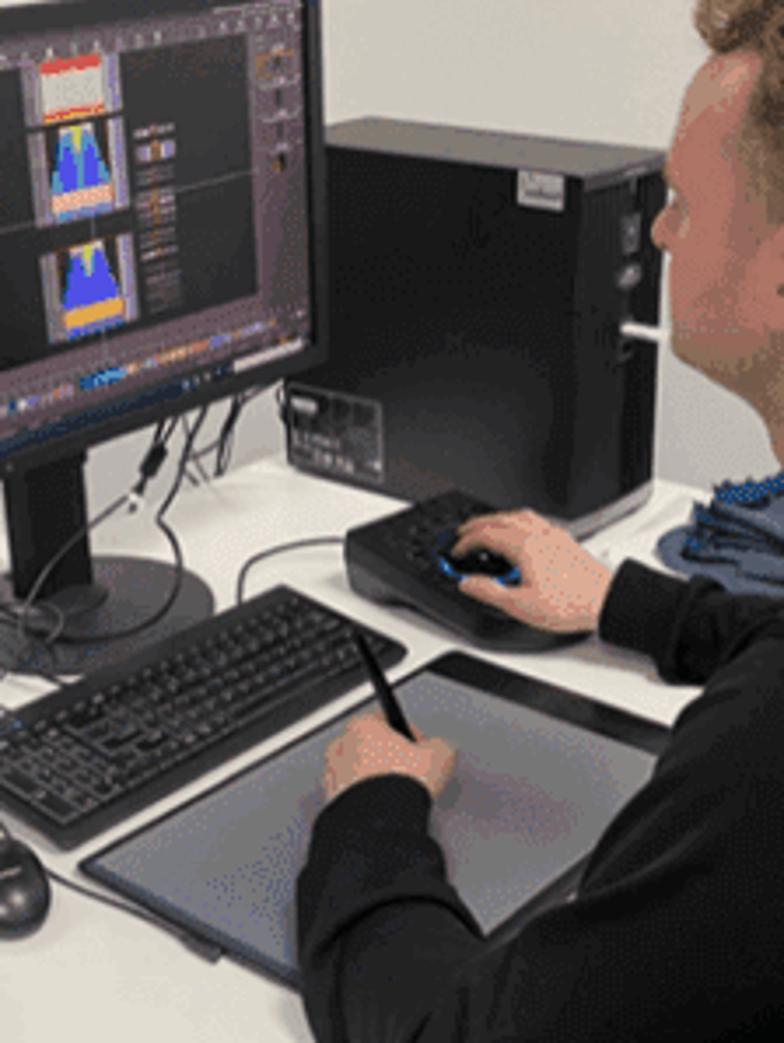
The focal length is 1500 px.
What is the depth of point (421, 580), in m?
1.375
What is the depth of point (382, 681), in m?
1.050
